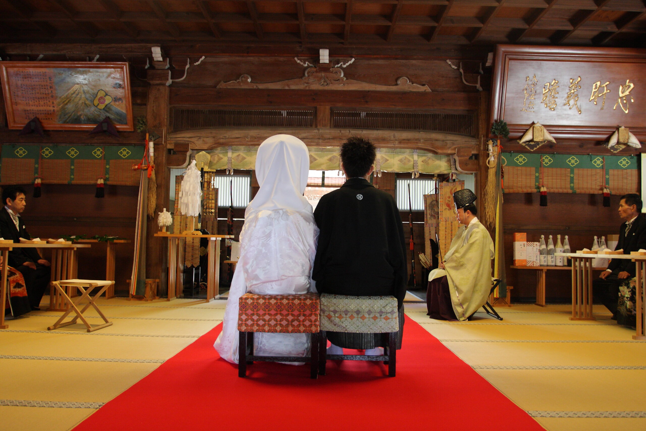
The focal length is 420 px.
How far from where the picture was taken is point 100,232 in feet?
20.6

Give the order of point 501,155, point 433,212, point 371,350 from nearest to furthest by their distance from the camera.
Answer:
point 371,350, point 501,155, point 433,212

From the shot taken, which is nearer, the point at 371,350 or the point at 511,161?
the point at 371,350

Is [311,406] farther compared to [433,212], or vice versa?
[433,212]

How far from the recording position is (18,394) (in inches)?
80.2

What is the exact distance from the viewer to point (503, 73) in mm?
5910

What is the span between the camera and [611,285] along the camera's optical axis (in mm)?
4570

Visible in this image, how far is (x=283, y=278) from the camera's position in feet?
8.13

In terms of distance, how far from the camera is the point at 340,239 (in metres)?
2.38

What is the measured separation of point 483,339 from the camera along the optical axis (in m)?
3.51

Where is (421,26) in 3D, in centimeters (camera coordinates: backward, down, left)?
(-582, -262, -136)

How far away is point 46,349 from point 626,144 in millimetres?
7357

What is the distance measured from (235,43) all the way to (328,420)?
5725 mm

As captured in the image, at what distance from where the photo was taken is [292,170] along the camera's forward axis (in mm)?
2529

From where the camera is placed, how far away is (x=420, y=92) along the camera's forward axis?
6.26m

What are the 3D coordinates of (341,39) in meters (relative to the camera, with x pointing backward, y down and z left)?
(-6.15, -2.58, -0.27)

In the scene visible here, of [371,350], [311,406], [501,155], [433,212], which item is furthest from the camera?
[433,212]

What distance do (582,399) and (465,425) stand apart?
796 mm

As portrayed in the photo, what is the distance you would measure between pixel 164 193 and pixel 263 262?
168 inches

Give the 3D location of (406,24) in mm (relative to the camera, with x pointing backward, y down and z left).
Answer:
(-5668, -2575, -1131)

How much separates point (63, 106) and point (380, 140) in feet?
15.4

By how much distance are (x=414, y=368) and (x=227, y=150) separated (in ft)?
16.5

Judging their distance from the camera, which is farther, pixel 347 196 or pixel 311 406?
pixel 347 196
